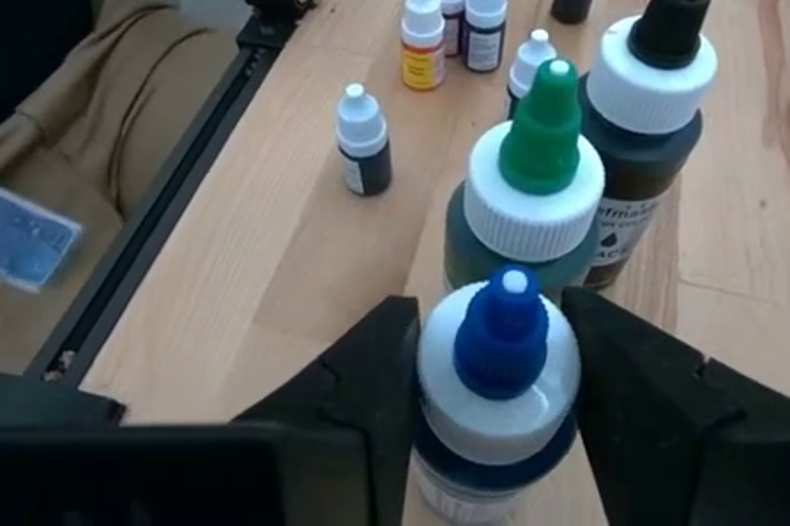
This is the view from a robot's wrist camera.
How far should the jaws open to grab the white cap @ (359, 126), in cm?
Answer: 1.6cm
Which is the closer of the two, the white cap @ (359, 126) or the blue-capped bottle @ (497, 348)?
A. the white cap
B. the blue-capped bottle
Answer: B
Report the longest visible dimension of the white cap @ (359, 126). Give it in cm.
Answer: 2.5cm
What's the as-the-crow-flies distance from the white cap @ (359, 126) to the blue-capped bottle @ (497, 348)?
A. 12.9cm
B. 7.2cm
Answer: A
